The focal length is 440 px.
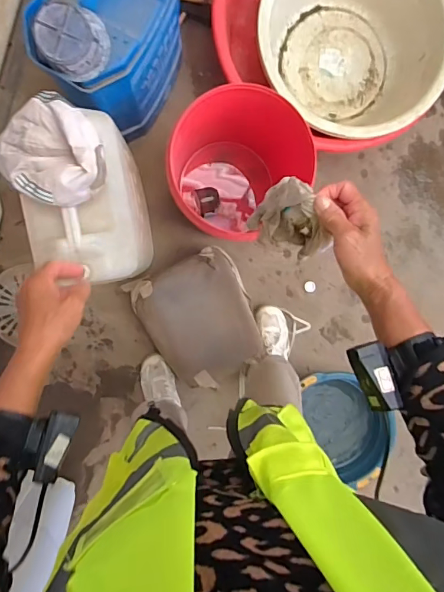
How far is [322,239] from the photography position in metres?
0.523

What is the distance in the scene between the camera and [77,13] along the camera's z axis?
0.716m

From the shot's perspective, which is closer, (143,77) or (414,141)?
(143,77)

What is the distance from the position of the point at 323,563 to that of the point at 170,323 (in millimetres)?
915

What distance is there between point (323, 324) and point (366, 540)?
1082mm

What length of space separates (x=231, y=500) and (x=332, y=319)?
1024 mm

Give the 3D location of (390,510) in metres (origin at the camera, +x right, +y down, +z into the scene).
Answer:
(0.139, 0.176, 0.363)

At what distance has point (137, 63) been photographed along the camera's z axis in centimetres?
86.6

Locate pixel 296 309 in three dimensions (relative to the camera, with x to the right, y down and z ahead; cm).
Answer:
(22.6, 4.2, 134.4)

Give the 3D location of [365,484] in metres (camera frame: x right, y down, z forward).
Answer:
(0.409, 0.537, 1.261)

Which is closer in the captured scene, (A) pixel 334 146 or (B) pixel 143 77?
(B) pixel 143 77

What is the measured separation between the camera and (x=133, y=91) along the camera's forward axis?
3.110ft

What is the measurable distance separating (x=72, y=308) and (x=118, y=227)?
1.439 feet

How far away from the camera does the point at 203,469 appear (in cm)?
51.1

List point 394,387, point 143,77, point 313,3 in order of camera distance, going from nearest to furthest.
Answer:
point 394,387 → point 143,77 → point 313,3

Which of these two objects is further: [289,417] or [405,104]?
[405,104]

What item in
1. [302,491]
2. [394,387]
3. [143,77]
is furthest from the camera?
[143,77]

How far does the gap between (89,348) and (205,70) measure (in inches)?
34.95

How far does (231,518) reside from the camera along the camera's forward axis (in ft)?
1.126

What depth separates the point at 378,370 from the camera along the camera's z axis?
437mm

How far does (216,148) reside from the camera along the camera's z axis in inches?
45.38

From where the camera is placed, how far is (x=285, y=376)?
91.4 centimetres

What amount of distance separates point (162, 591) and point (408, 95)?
4.242ft
